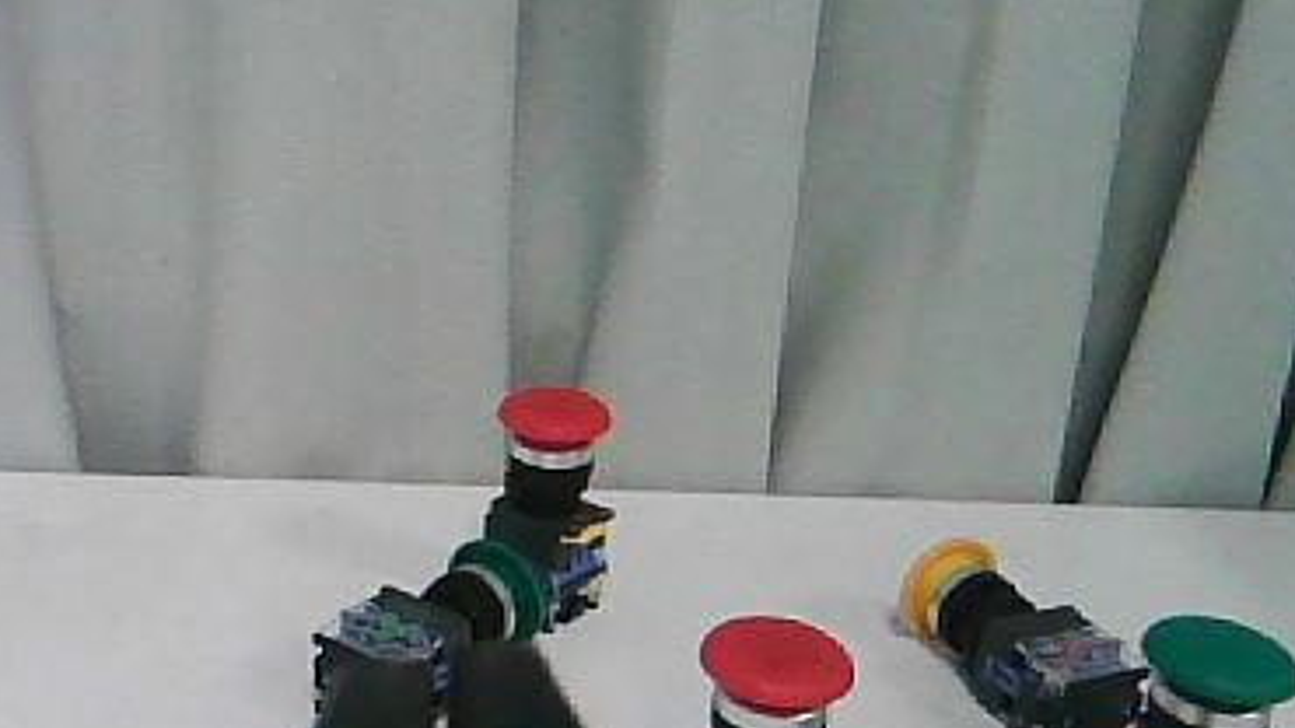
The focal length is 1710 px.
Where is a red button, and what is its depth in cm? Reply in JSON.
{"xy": [775, 663], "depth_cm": 43.1}
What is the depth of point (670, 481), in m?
0.70
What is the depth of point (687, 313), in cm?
66.1
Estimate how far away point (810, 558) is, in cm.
64.8
